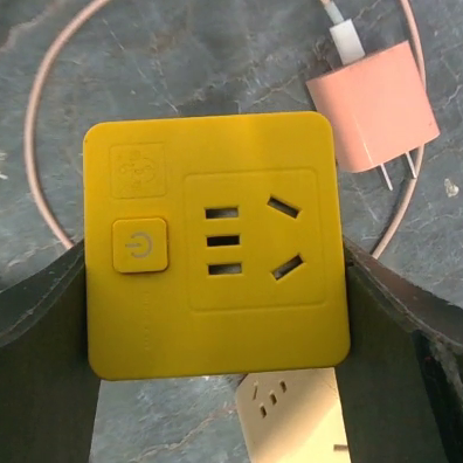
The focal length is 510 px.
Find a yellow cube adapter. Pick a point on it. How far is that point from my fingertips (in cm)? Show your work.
Where the fingertips would meet: pixel (220, 241), depth ≈ 15.0 cm
Yellow cube adapter: pixel (218, 182), depth ≈ 11.6 cm
Forward = object depth − fingertip depth = 11.6 − 15.0 = -3.4 cm
Right of the fingertips ≈ 0.0 cm
Down from the fingertips ≈ -1.7 cm
Distance = √(forward² + right² + down²) = √((-3.4)² + 0.0² + (-1.7)²) = 3.8 cm
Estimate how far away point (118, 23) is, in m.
0.21
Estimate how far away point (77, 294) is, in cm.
10.7
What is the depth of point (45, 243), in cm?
21.1
